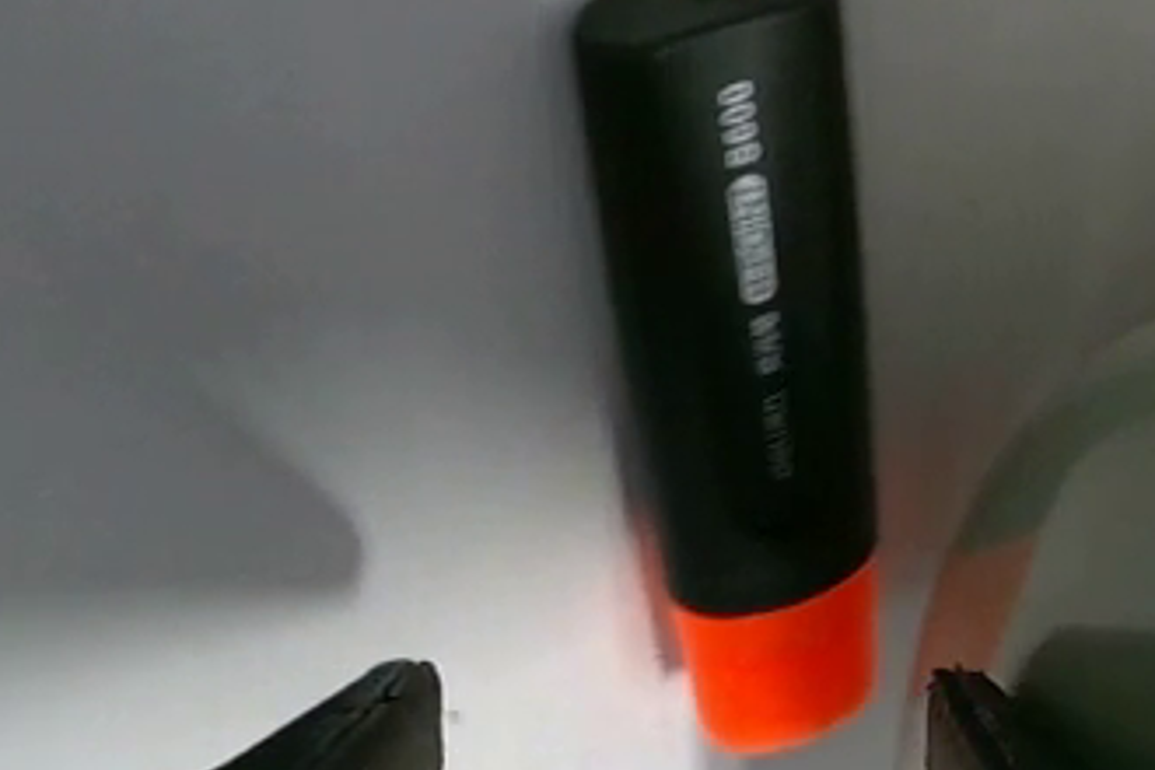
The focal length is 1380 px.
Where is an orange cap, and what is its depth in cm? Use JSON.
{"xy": [778, 677], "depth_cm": 17.7}
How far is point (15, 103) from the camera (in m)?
0.108
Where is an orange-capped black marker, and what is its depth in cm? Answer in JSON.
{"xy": [708, 64], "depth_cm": 11.6}
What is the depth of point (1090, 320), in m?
0.176
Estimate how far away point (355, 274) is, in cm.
13.1
